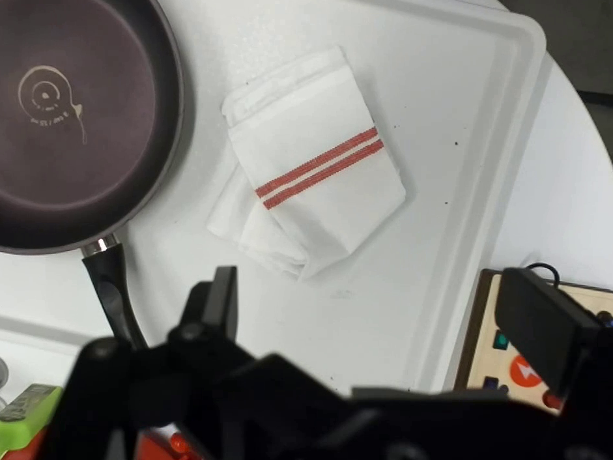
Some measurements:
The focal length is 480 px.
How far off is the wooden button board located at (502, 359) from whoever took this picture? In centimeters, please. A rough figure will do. approximately 54 cm
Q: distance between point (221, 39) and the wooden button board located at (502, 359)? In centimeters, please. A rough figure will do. approximately 46 cm
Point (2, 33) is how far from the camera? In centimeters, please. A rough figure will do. approximately 47 cm
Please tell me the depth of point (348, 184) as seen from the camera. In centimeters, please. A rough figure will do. approximately 49 cm
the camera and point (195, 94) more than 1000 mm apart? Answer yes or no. no
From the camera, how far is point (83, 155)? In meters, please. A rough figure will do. approximately 0.49 m
